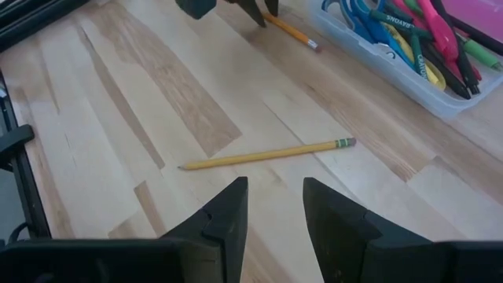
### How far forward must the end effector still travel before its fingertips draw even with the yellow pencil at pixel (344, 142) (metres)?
Still 0.150 m.

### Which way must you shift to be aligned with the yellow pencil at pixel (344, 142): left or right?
Right, that's it.

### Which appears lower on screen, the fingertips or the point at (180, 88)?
The fingertips are lower in the picture.

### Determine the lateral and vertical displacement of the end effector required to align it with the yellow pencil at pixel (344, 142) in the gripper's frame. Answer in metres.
Move the gripper 0.085 m to the right and 0.036 m down.

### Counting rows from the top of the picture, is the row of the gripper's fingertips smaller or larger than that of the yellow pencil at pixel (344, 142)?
The row number is larger for the gripper's fingertips.

